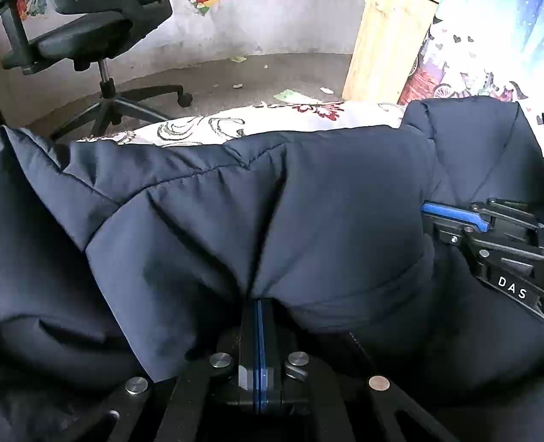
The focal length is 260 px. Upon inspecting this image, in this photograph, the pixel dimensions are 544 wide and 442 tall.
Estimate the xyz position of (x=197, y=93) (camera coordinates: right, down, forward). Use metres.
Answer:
(-0.334, -0.606, 1.106)

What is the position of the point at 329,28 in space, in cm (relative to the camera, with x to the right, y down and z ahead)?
(47.3, -148.3, 160.3)

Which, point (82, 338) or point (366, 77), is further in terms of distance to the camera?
point (366, 77)

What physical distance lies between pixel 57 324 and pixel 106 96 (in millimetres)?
869

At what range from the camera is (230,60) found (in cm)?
140.8

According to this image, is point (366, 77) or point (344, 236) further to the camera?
point (366, 77)

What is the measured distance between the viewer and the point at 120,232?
99 mm

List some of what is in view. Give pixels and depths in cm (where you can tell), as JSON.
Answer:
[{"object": "printed curtain", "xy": [504, 36]}, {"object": "wooden cabinet", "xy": [388, 41], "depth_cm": 87.7}, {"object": "dark navy puffer jacket", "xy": [203, 225], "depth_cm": 11.2}, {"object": "floral cover", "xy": [246, 126], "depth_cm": 20.1}]

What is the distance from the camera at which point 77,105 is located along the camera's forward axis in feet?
3.31

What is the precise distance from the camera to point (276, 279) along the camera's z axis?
0.12 m

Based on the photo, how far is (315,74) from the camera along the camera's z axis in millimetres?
1419

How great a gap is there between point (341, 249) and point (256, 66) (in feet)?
5.13

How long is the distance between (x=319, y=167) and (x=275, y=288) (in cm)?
6.7

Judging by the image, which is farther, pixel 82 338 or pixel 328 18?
pixel 328 18

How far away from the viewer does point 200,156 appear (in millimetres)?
131

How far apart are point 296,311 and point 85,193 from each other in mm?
118

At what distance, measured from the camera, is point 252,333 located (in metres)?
0.09

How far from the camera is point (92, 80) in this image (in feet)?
3.34
